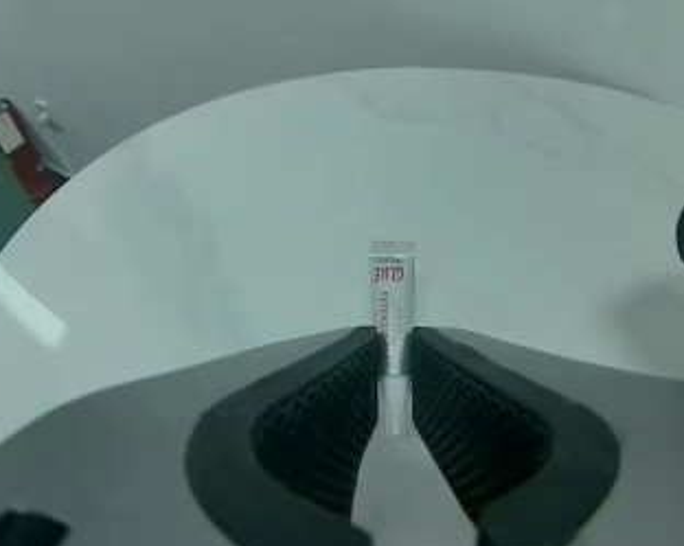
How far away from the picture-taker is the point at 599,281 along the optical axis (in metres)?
0.167

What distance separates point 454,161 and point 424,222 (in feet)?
0.201

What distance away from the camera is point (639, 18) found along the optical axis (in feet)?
0.646

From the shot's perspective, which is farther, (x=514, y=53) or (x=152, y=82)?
(x=152, y=82)

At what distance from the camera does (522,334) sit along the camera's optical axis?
15.8 centimetres

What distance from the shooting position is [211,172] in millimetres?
214

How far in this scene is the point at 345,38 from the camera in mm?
351

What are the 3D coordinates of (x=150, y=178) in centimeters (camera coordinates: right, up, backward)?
(-13.4, 5.7, -21.2)

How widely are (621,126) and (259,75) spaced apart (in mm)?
493

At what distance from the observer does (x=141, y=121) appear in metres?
0.667

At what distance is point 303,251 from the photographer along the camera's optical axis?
184 mm

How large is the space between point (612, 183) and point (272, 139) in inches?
10.42

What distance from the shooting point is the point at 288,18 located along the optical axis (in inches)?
13.85

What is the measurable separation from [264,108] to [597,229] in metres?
0.269

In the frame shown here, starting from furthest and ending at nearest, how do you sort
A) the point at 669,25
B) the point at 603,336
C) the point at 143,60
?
the point at 143,60 → the point at 669,25 → the point at 603,336

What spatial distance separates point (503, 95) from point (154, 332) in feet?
1.068

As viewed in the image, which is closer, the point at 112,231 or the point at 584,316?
the point at 584,316

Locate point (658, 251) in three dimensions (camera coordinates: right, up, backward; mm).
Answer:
(212, -1, -170)

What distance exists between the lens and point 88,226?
7.62 inches

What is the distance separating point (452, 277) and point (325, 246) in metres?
0.071

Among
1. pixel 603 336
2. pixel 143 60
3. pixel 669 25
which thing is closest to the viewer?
pixel 603 336

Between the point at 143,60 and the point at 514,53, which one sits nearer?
the point at 514,53

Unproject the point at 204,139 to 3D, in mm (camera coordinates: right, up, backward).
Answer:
(-106, 95, -230)
